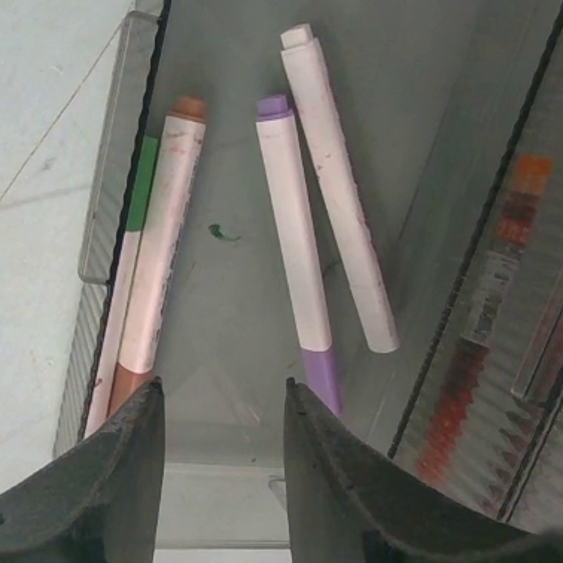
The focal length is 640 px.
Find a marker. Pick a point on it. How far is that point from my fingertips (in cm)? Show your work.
Where the fingertips would meet: pixel (223, 393), depth: about 14.9 cm
Marker: pixel (301, 48), depth: about 20.4 cm
Ahead = object depth - fingertip depth = 20.4 - 14.9 = 5.5 cm
Right of the fingertips: about 2.4 cm
Down from the fingertips: about -10.4 cm
Total distance = sqrt(ahead^2 + right^2 + down^2) = sqrt(5.5^2 + 2.4^2 + (-10.4)^2) = 12.0 cm
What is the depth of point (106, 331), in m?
0.221
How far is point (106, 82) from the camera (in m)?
0.206
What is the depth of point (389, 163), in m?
0.243
